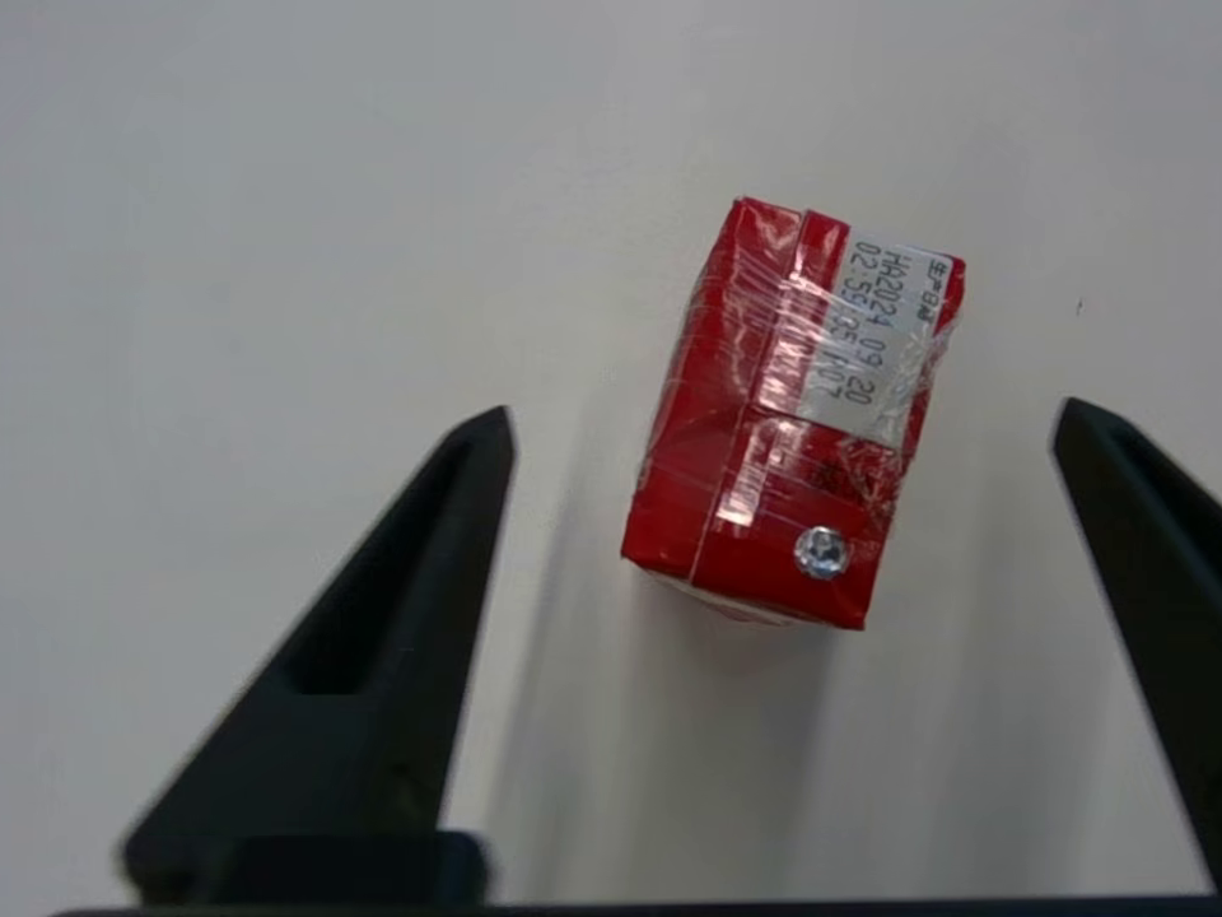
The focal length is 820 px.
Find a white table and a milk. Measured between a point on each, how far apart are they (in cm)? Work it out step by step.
White table: at (159, 192), depth ≈ 18.3 cm
Milk: at (788, 422), depth ≈ 9.7 cm
Difference in the image plane ≈ 14.7 cm
Depth difference = 18.3 - 9.7 = 8.6 cm
Distance = √(difference in the image plane² + depth difference²) = √(14.7² + 8.6²) = 17.0 cm
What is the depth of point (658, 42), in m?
0.19
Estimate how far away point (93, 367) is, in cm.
17.7
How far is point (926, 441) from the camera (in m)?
0.18
